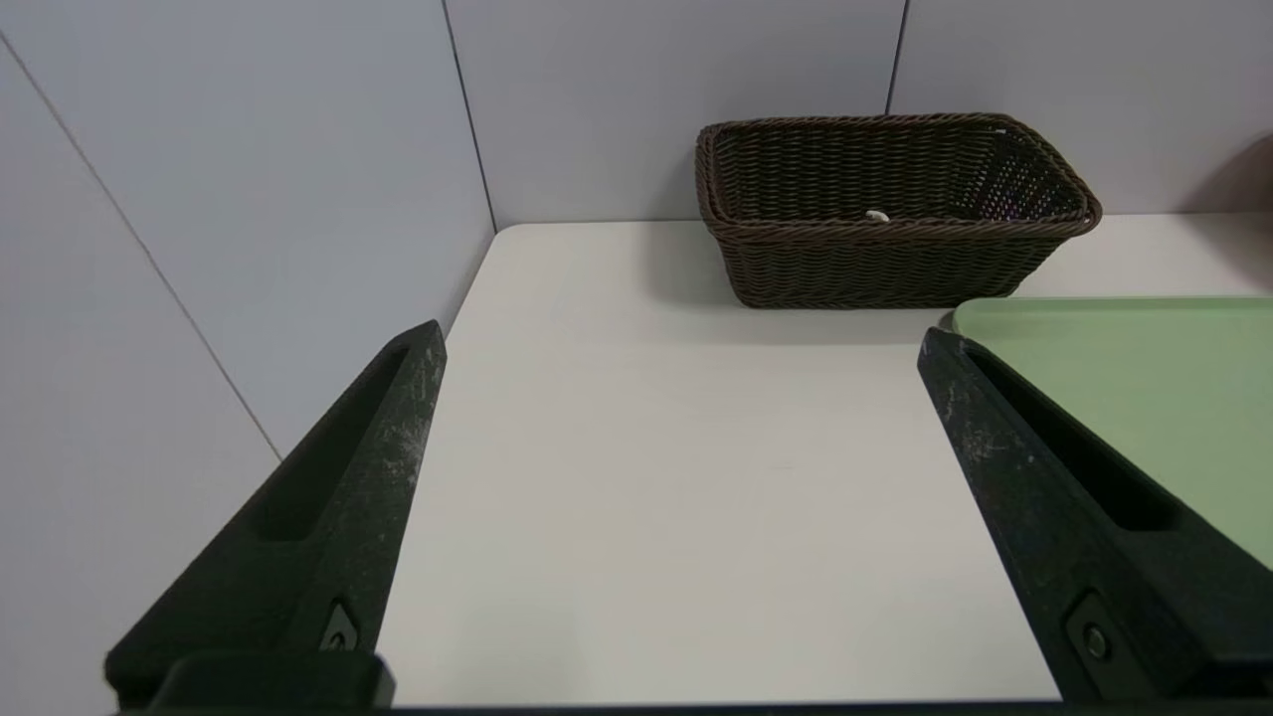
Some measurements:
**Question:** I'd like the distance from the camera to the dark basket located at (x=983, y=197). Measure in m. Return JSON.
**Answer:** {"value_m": 0.599}

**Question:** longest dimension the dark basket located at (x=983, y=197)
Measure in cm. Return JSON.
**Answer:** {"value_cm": 29.0}

